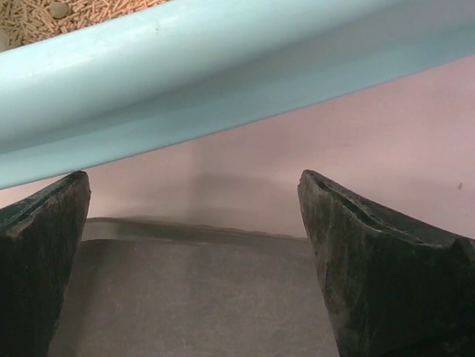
How far should you strafe to line up with the litter box at (380, 7)?
A: right 47 millimetres
B: left 47 millimetres
Answer:
A
